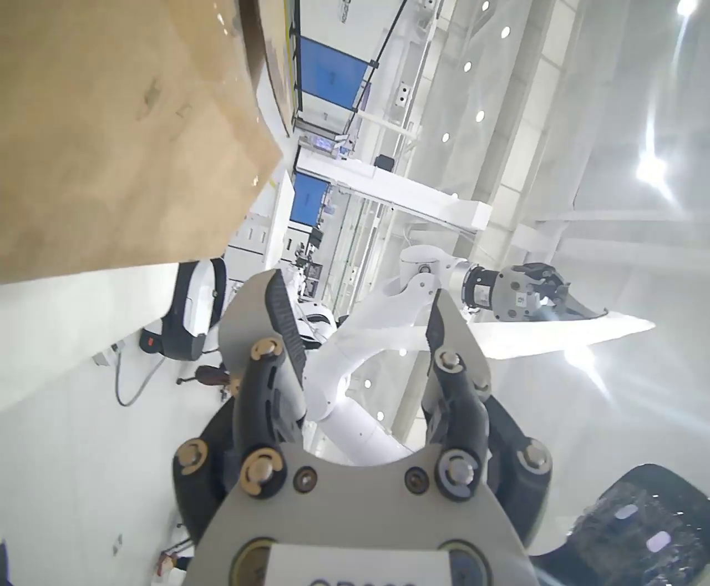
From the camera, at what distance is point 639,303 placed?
4.446 m

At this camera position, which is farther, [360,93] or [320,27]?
[360,93]

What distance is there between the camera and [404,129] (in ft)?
22.749

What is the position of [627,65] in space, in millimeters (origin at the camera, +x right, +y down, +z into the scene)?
(5257, -4543, 4482)

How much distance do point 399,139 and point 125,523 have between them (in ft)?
27.684

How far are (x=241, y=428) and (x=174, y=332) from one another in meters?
1.925

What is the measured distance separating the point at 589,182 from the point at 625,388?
431.9 centimetres

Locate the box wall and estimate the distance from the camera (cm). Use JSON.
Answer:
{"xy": [110, 139], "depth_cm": 7.3}

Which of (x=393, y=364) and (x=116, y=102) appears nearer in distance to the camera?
(x=116, y=102)

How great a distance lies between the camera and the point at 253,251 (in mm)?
2865

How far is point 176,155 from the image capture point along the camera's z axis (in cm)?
10.9

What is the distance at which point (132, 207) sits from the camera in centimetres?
10.0

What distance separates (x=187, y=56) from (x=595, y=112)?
8252 millimetres

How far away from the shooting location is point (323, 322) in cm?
185.5

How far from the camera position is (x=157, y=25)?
0.066 metres

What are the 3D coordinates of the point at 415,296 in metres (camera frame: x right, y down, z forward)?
(0.086, 0.004, 0.424)

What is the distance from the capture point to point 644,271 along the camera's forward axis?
4409mm

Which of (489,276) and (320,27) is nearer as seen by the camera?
(489,276)
